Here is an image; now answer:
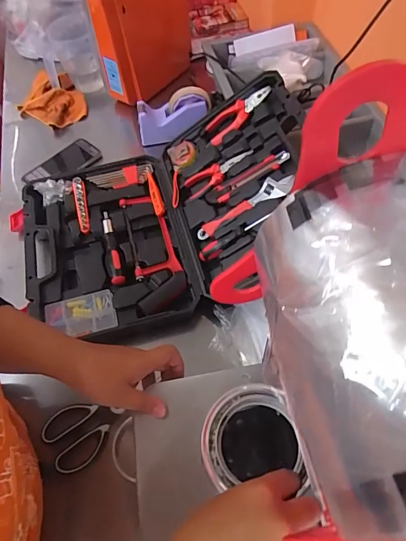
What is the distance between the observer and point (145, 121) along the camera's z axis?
2.756ft

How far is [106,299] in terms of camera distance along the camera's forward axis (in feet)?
2.12

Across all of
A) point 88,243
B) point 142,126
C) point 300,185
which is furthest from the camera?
point 142,126

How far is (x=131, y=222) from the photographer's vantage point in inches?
28.52

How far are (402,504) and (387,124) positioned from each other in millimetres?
132

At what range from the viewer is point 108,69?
0.88 meters

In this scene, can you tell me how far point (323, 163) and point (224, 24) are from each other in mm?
1111

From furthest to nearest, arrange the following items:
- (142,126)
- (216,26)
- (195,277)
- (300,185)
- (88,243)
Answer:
(216,26)
(142,126)
(88,243)
(195,277)
(300,185)

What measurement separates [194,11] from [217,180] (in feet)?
2.26

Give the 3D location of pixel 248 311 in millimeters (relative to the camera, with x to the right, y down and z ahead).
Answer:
(71, 64, 601)

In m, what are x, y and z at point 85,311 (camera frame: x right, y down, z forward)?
(-0.197, 0.069, 0.642)

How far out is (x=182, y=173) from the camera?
0.77 meters

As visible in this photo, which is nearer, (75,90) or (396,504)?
(396,504)

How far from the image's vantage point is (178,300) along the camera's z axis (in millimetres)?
630

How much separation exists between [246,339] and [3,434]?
1.195 ft

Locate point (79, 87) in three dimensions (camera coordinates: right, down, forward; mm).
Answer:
(-321, -476, 997)

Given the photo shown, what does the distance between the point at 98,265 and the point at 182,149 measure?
11.52 inches

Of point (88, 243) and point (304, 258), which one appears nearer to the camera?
point (304, 258)

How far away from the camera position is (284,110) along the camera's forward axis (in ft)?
2.20

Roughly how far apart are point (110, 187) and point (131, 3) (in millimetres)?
510

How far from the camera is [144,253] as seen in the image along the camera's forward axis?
2.296 feet

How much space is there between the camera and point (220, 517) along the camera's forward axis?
11.18 inches

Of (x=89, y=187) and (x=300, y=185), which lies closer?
(x=300, y=185)
